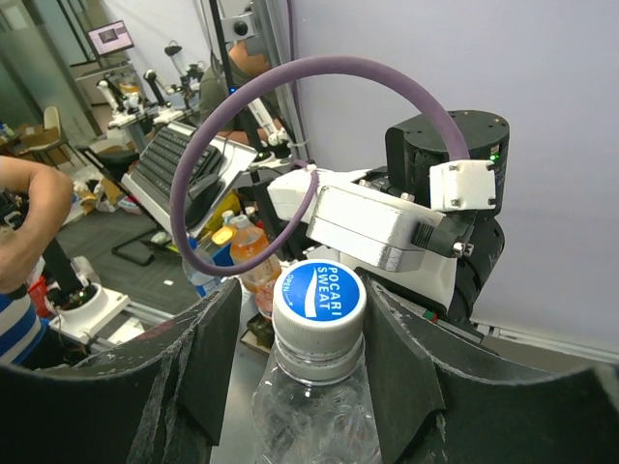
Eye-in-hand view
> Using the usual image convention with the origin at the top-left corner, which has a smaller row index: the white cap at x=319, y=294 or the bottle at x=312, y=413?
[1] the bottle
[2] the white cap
[2] the white cap
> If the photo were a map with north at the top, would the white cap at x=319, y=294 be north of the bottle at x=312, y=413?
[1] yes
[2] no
[1] yes
